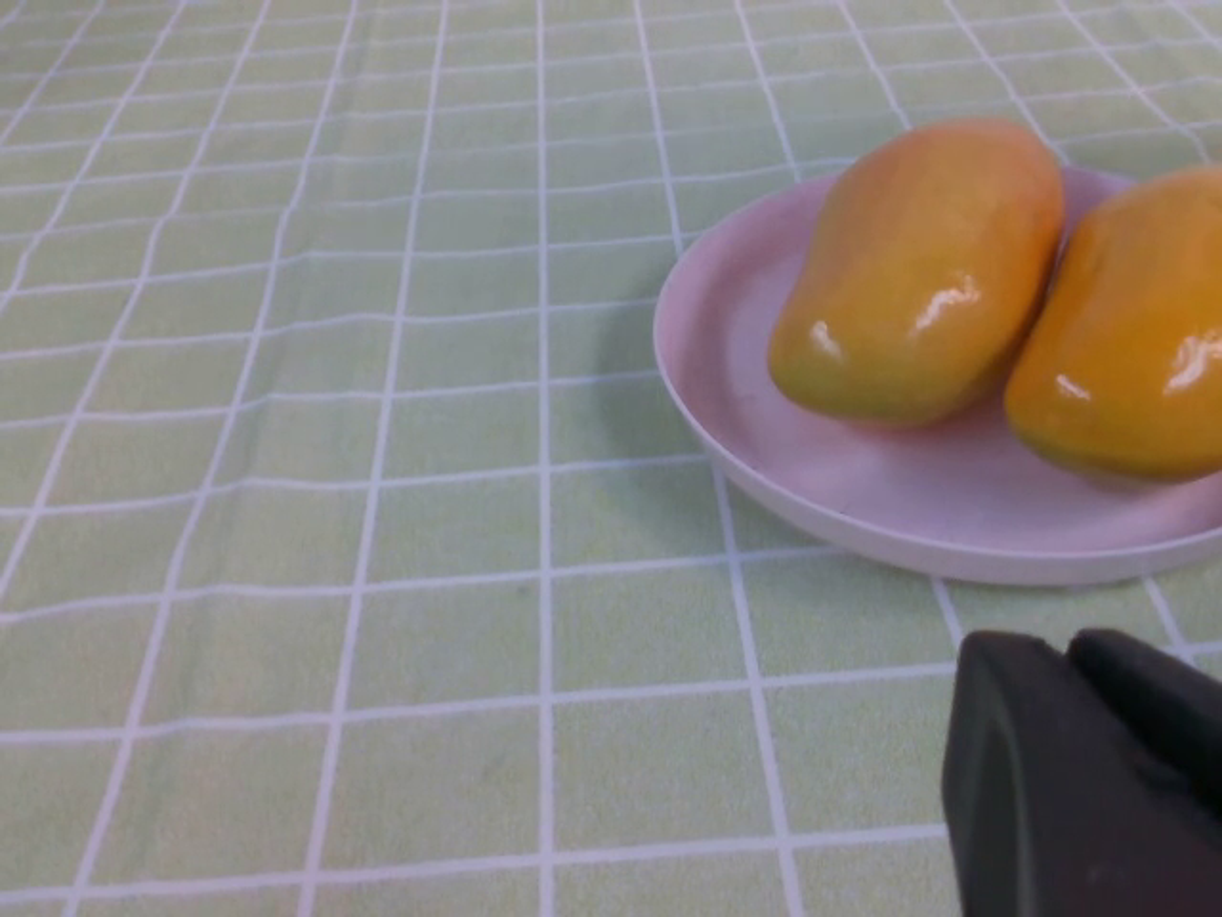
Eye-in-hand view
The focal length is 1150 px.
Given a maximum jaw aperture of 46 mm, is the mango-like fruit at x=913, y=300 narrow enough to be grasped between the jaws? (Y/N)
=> N.
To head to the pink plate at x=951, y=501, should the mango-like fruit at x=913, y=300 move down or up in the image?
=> down
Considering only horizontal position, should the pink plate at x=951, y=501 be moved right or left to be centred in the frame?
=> left
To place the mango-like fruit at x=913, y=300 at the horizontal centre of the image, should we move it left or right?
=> left
